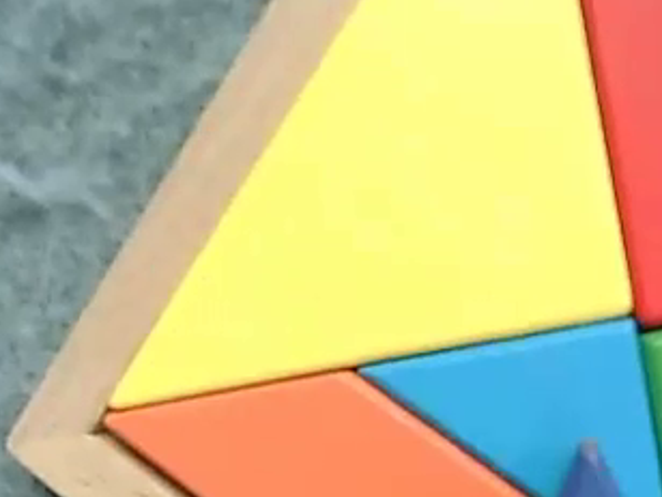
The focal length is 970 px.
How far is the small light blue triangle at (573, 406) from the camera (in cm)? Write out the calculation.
Physical span ≈ 2.4 cm
Opposite edges: (517, 486), (633, 323)
Span in the image = √((633 − 517)² + (486 − 323)²) = 200 px
Distance from the camera = focal length × physical span / span in the image = 970 × 2.4 / 200 = 11.6 cm
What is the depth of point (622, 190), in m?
0.113
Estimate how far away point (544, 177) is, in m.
0.115
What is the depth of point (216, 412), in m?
0.125
